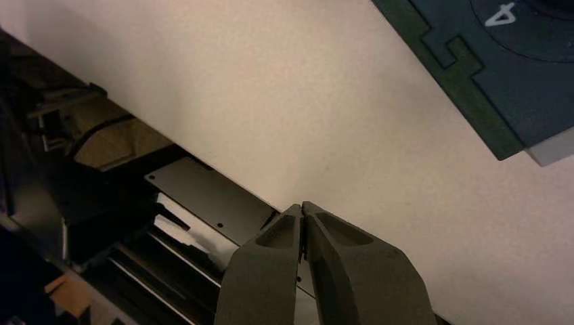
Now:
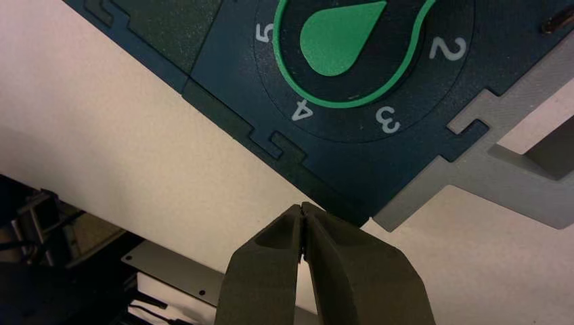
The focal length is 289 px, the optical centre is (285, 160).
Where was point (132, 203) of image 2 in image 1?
[189, 115]
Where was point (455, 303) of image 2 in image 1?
[503, 272]
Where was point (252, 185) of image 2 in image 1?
[329, 117]
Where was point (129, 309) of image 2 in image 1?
[155, 221]
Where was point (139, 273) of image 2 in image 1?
[161, 194]
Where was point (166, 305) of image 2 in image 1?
[188, 228]
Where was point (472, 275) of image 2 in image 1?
[533, 248]
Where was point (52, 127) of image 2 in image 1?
[120, 18]
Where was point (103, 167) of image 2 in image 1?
[168, 71]
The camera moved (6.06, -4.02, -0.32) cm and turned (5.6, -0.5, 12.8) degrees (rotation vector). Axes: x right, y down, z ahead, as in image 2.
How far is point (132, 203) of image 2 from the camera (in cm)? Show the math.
Match in image 1: (189, 115)
Lens distortion: small
Corrected for the turn = (189, 115) rotated by (-5.6, 0.5, -12.8) degrees = (188, 165)
Shift in x = 188 - 132 = 56 px
Pixels from centre = 188 - 285 = -97 px
Depth = (focal length * move right - pixels from centre * move ahead) / shift = (289 * 6.06 - (-97) * (-0.32)) / 56 = (1751.34 - 31.04) / 56 = 1720.3 / 56 = 30.7 cm
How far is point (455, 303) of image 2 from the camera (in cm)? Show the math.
Match in image 1: (503, 272)
Lens distortion: small
Corrected for the turn = (503, 272) rotated by (-5.6, 0.5, -12.8) degrees = (538, 252)
Shift in x = 538 - 455 = 83 px
Pixels from centre = 538 - 285 = 253 px
Depth = (focal length * move right - pixels from centre * move ahead) / shift = (289 * 6.06 - 253 * (-0.32)) / 83 = (1751.34 - (-80.96)) / 83 = 1832.3 / 83 = 22.1 cm
